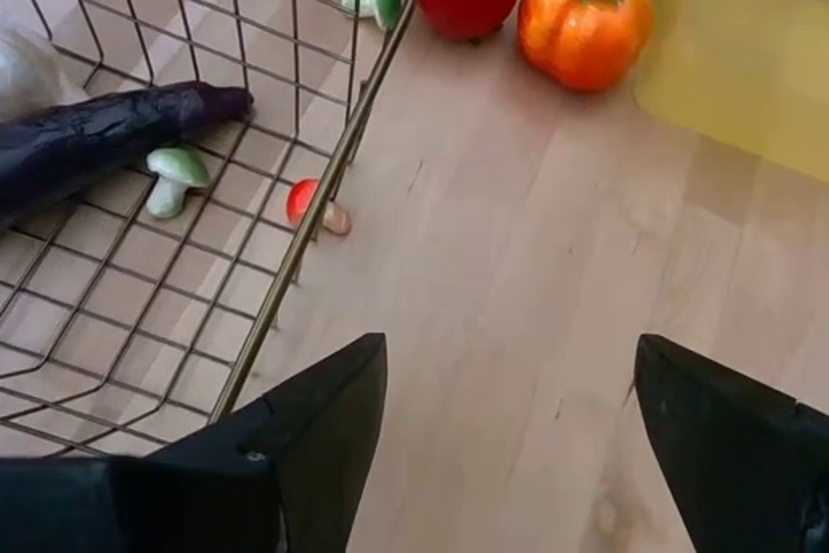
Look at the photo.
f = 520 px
Exchanging the whitish garlic at (5, 63) with the small green mushroom at (177, 177), does the small green mushroom at (177, 177) travel toward the image's right or left side? Left
Hand placement for shoving the whitish garlic at (5, 63) toward the gripper: right or left side of it, from the camera's view? Left
To set a cup down as far from the purple eggplant at (77, 143) as possible, which side of the image should it go on, right or left? Right
